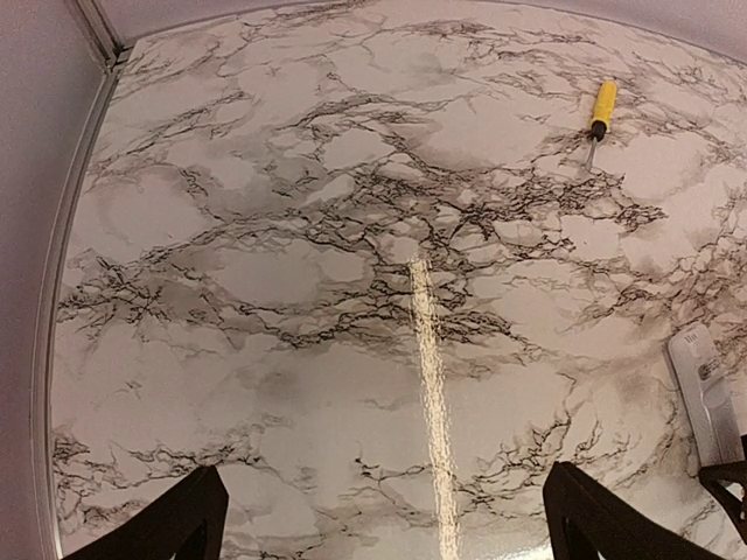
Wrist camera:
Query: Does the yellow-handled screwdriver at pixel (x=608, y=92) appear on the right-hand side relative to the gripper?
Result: Yep
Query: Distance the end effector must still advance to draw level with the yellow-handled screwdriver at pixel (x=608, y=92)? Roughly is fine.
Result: 32 cm
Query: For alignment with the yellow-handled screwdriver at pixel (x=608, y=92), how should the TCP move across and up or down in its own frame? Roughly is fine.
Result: Right 23 cm; up 14 cm
